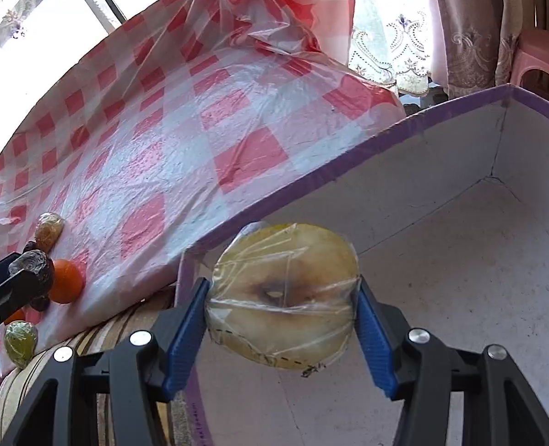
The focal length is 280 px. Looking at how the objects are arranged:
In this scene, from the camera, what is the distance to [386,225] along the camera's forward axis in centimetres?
24.2

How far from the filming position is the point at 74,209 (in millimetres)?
334

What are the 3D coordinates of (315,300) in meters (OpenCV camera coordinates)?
(0.015, 0.029, 0.104)

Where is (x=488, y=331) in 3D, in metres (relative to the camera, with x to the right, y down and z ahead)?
(0.173, 0.091, 0.168)

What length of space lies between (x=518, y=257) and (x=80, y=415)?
305 mm

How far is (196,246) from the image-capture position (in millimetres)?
181

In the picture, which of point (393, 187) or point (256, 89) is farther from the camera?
point (256, 89)

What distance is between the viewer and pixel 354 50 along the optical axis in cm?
85.2

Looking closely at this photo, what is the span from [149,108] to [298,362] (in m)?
0.47

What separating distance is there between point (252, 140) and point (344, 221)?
0.340ft

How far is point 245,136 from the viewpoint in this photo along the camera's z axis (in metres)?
0.24

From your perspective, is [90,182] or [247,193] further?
[90,182]

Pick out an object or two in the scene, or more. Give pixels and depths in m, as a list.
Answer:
- purple-edged box (443, 132): 0.182 m

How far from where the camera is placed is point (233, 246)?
0.12 metres

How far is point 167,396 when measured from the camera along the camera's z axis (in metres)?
0.06

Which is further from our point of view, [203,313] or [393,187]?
[393,187]

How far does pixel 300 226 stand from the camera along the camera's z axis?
0.394 feet

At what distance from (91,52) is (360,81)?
2.172 ft
